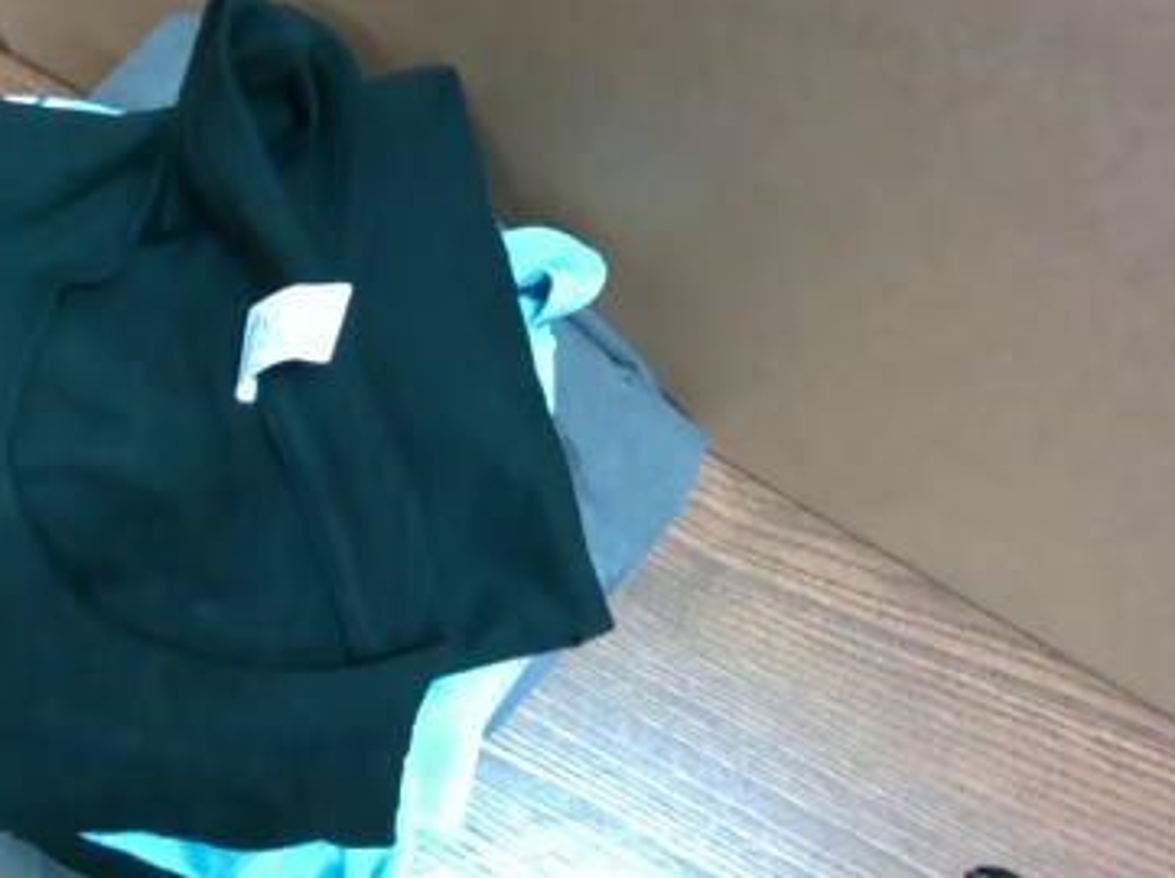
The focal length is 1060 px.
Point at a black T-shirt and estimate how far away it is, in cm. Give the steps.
Position in the image: (115, 531)
Edges: (148, 111), (171, 832)
Size in the image = √((171 − 148)² + (832 − 111)²) = 721 px
Physical size ≈ 19.7 cm
Distance from the camera = focal length × physical size ÷ size in the image = 1060 × 19.7 ÷ 721 = 29.0 cm
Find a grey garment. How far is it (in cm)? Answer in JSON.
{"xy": [629, 466], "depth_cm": 41.5}
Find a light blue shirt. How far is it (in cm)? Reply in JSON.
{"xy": [447, 775], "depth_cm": 30.3}
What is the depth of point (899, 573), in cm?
47.8
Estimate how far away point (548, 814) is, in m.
0.418
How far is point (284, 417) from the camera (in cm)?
26.9
